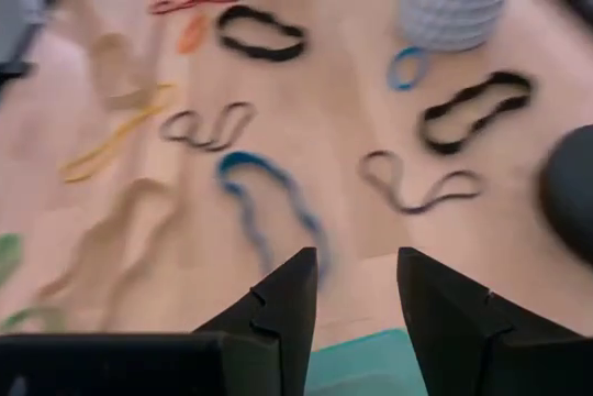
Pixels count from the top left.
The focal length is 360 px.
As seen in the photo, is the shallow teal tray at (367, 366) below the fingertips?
Yes.
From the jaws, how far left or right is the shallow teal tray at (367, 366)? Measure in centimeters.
About 1.9 centimeters to the right, I think.
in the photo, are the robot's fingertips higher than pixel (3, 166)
No.
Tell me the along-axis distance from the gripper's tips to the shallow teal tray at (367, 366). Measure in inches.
Approx. 3.4 inches.
